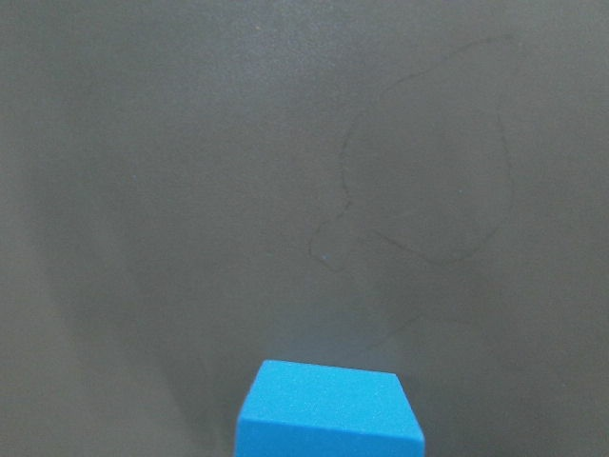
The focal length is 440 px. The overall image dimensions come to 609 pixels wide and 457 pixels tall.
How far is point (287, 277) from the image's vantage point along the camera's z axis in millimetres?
169

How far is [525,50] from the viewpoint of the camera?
0.164m

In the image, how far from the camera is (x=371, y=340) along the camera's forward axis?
0.168 m

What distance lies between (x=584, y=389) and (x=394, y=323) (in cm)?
7.6

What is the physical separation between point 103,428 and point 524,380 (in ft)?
0.540

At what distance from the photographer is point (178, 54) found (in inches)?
6.68

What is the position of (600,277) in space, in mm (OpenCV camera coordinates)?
(111, 19, 164)

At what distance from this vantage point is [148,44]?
17.0 cm

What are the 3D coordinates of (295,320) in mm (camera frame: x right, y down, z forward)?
(-4, 36, 169)

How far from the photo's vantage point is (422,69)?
0.544 feet

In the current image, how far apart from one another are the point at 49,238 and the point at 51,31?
0.267 ft

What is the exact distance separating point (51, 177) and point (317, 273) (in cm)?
11.1

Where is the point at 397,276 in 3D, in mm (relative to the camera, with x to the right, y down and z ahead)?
(35, 19, 167)

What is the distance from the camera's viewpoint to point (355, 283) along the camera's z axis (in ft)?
0.551

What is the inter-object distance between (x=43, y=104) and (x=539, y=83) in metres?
0.191

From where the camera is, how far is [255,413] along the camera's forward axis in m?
0.123

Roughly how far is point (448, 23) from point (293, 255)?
4.15 inches

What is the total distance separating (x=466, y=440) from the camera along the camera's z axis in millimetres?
167
